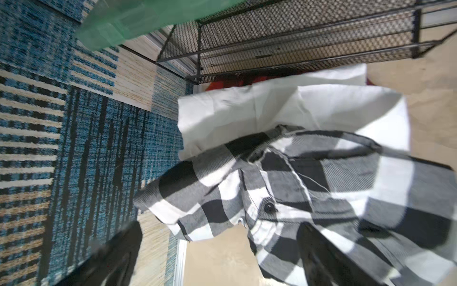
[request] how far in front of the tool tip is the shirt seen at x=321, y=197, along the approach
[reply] Roughly 5.9cm
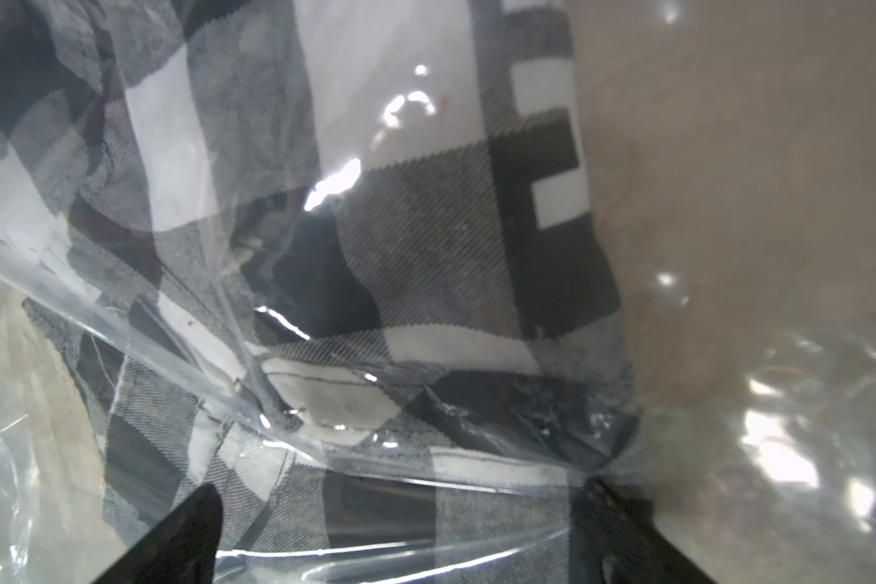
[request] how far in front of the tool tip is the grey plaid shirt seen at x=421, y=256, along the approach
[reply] Roughly 1.8cm
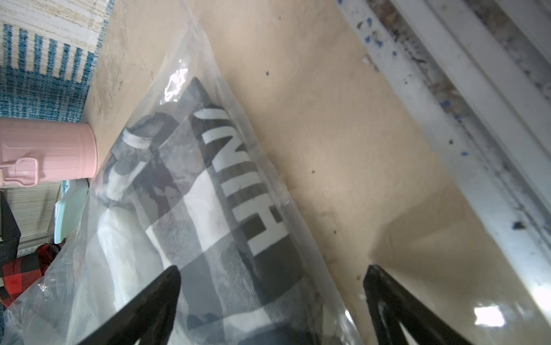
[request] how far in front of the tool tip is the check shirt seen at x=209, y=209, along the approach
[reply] Roughly 2.8cm
